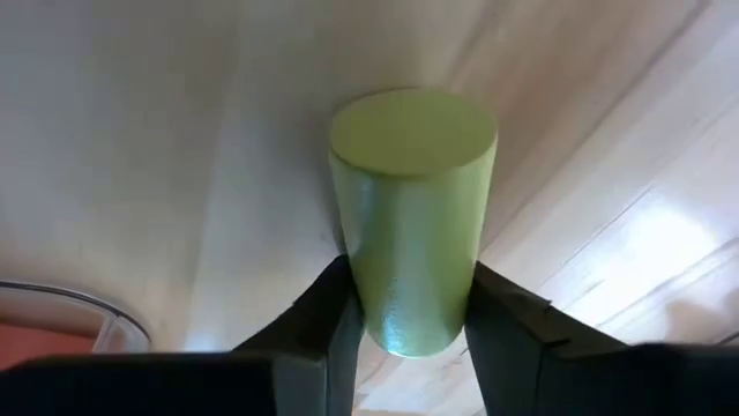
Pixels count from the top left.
[request] Checking: how far is the spot at pixel (299, 157) from my camera right now?
[reply] Approximately 8.5 centimeters
[request] which one is more distant the yellow-green cylinder seen at (412, 214) or the spot at pixel (688, 249)
[reply] The spot at pixel (688, 249)
[request] Estimate how far the spot at pixel (51, 261) lies from the spot at pixel (355, 214) in the physical scene.
[reply] Approximately 9.0 centimeters
[request] For the log: distance between the yellow-green cylinder seen at (412, 214) and the spot at pixel (86, 218)?
[reply] Approximately 8.2 centimeters
[request] depth of the spot at pixel (575, 153)
[reply] Approximately 9.1 centimeters
